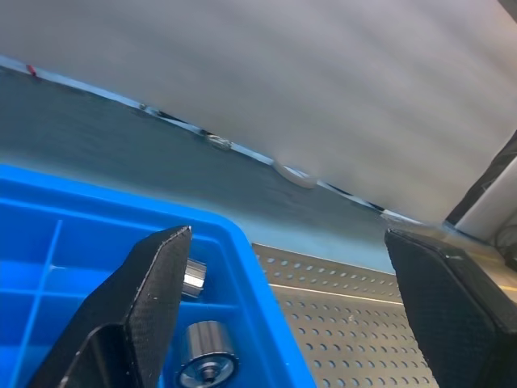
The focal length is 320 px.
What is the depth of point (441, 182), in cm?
79.7
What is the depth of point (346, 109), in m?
0.60
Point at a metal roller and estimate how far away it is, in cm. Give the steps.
Position in the image: (208, 360)
Edge pixels: (182, 354), (234, 354)
Size in the image = 234 - 182 = 52 px
Physical size ≈ 2.7 cm
Distance from the camera = focal length * physical size / size in the image = 320 * 2.7 / 52 = 16.6 cm
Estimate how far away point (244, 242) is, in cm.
22.2
